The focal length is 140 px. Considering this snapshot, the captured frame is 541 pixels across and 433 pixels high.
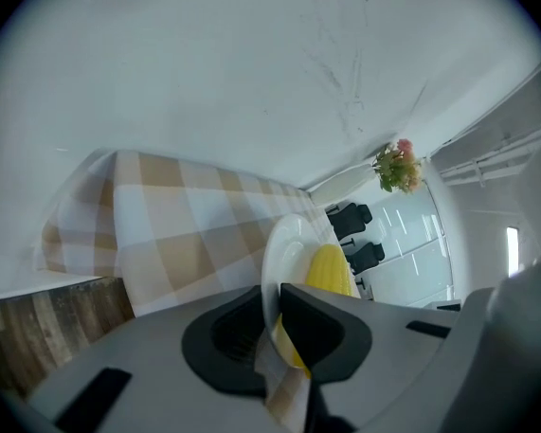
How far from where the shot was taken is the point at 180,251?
0.081 meters

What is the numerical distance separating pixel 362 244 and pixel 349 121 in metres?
2.713

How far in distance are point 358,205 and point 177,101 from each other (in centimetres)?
274.6

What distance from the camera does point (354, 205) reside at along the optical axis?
2.236m

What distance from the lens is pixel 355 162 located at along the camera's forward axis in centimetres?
38.0

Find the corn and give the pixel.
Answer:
(330,267)

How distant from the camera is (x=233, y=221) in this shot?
0.432ft

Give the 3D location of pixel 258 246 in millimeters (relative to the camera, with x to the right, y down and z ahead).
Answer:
(-12, 31, 143)

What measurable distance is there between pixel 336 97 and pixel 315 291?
7.31 inches

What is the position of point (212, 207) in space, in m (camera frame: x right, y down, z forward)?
(-0.050, -0.008, 0.118)

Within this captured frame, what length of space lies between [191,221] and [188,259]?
2.8 cm

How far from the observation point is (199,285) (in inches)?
3.15

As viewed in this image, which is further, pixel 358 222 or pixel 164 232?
pixel 358 222

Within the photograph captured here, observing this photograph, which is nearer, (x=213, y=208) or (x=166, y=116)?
(x=166, y=116)

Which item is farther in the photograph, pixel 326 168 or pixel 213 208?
pixel 326 168

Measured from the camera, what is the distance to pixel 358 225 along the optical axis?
2.126 meters

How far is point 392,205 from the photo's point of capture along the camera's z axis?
2008 millimetres

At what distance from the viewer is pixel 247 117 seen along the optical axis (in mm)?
112
